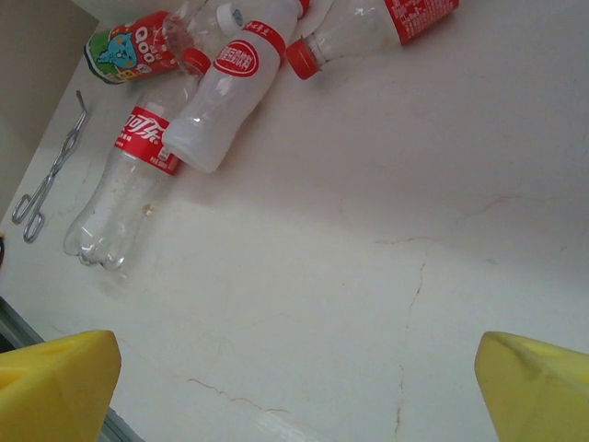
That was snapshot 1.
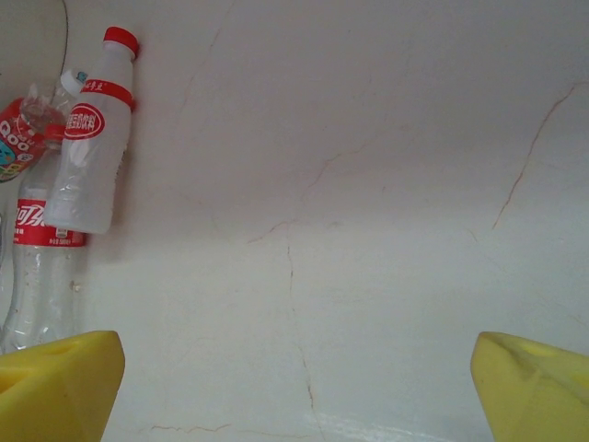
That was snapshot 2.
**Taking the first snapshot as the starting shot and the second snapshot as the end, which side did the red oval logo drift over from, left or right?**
right

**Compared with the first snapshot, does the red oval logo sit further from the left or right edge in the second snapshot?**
right

